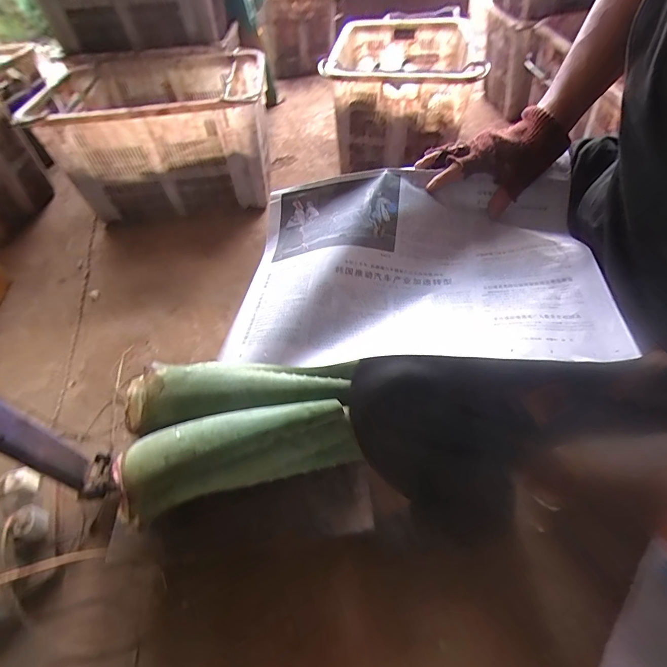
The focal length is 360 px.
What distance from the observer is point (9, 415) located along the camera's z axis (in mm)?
501

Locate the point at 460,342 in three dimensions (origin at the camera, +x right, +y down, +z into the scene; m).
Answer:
(0.119, 0.008, 0.340)

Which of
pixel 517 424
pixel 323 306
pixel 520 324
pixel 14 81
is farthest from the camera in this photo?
pixel 14 81

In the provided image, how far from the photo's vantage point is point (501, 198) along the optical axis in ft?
1.438

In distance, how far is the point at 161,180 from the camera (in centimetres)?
120.0

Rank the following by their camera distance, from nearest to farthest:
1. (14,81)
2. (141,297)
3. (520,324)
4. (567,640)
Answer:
1. (520,324)
2. (567,640)
3. (141,297)
4. (14,81)

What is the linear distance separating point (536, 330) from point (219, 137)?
1113mm

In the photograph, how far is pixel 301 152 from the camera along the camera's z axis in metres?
1.653

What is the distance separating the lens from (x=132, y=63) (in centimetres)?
151.9

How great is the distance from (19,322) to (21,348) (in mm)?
87

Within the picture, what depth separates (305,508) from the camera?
567 millimetres

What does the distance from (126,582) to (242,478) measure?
0.308m

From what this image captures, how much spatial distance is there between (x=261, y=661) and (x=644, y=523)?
628 mm

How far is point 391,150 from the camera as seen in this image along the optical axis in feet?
4.172

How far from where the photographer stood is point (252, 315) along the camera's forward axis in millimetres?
424

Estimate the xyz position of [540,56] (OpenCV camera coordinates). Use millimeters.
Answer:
(768, -1030, 1345)

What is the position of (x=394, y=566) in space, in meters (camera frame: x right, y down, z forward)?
(0.103, 0.395, 0.614)

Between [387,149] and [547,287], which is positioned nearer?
[547,287]

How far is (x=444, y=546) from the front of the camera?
0.627 meters

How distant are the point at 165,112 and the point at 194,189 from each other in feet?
0.784

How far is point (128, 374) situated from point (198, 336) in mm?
181

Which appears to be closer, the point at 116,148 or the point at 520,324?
the point at 520,324

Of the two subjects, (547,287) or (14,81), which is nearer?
(547,287)
